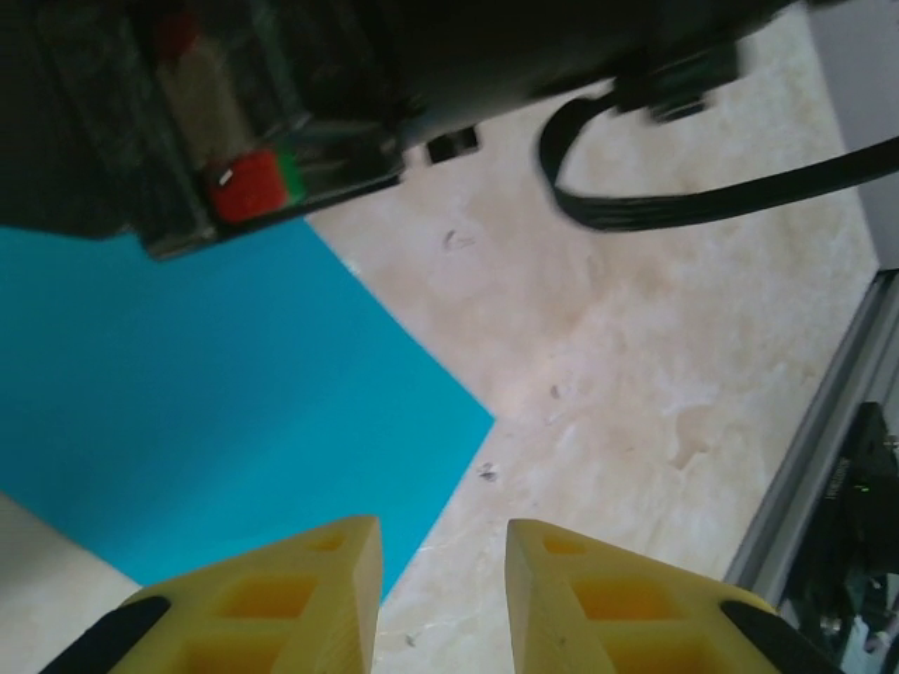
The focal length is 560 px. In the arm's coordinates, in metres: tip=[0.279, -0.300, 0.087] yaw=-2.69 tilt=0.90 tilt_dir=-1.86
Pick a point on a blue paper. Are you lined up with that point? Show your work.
Blue paper: at (219, 400)
Spot straight below the gripper: (278, 502)
Error right in the image ≈ -0.017 m
Error up in the image ≈ 0.026 m
Image right, in the arm's axes = (cos(yaw), sin(yaw)) = (cos(-2.69), sin(-2.69)) = (-0.900, -0.436)
Image up, in the arm's axes = (-sin(yaw), cos(yaw)) = (0.436, -0.900)
Move = error right × image right + error up × image up = -0.017 × (-0.900, -0.436) + 0.026 × (0.436, -0.900) = (0.027, -0.016) m
Target = tip + move = (0.279, -0.300) + (0.027, -0.016) = (0.306, -0.316) m
Distance to move = √(0.027² + (-0.016)²) = 0.031 m
Lined up (within 0.02 m)? 0.031 ≥ 0.02, so no
